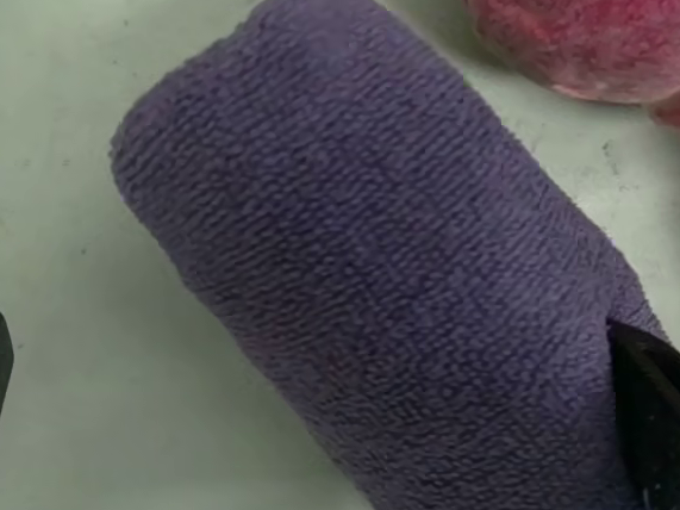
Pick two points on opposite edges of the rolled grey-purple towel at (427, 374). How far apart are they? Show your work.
Real span ≈ 5.0 cm
Opposite edges: (328, 456), (602, 232)
Span in pixels = √((602 - 328)² + (456 - 232)²) = 354 px
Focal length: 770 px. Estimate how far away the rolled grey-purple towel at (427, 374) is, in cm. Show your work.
Depth = focal length · real span / span in pixels = 770 · 5.0 / 354 = 10.9 cm
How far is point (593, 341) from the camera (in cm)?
10.4
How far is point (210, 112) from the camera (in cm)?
9.7
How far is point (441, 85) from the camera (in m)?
0.10
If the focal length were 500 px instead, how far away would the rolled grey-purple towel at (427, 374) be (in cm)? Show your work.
Depth = focal length · real span / span in pixels = 500 · 5.0 / 354 = 7.1 cm
